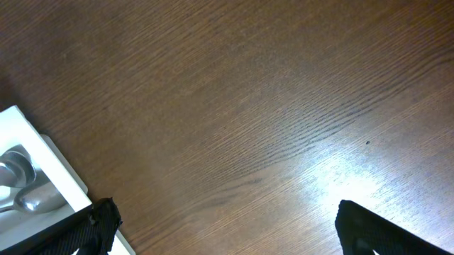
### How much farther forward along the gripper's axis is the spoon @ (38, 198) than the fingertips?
~0.120 m

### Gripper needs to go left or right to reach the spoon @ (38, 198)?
left

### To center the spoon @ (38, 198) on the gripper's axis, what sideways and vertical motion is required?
0.204 m left and 0.104 m down

